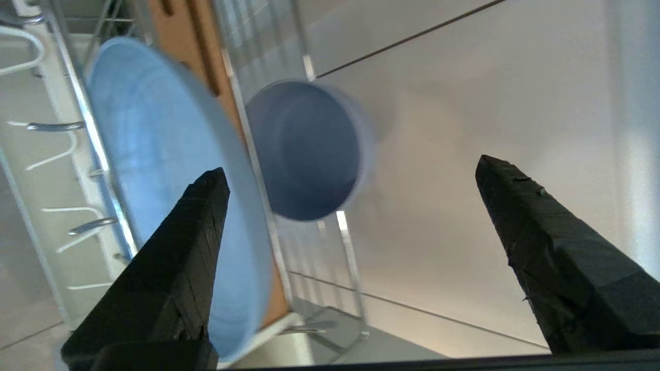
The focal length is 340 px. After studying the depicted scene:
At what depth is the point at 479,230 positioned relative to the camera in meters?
0.328

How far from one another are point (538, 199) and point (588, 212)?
21.1cm

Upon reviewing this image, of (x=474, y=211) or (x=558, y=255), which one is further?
(x=474, y=211)

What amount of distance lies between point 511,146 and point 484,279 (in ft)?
0.469

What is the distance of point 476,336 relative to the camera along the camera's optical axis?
0.377 m

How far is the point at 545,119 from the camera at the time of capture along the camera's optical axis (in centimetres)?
25.4

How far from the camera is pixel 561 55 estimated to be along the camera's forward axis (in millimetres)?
233

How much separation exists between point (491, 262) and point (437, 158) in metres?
0.116

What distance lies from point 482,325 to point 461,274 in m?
0.061

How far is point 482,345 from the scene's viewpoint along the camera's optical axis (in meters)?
0.374

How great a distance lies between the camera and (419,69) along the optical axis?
320mm

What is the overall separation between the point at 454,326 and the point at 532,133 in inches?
9.74

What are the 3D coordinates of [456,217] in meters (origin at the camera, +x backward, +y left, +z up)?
(-0.343, -0.128, -0.028)

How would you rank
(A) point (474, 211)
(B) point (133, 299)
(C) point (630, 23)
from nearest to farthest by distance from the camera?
(B) point (133, 299) → (C) point (630, 23) → (A) point (474, 211)

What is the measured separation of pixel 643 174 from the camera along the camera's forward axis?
222 millimetres

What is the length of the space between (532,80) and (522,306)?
0.207 m

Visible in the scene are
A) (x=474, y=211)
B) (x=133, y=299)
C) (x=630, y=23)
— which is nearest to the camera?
(x=133, y=299)

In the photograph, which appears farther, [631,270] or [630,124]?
[630,124]

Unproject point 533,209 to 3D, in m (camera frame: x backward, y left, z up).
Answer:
(-0.089, -0.054, -0.005)

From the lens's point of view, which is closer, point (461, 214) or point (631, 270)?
point (631, 270)

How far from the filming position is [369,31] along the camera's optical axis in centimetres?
34.8

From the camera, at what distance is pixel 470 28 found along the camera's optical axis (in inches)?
10.73

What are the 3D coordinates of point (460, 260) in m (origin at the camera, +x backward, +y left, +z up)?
(-0.357, -0.138, -0.076)
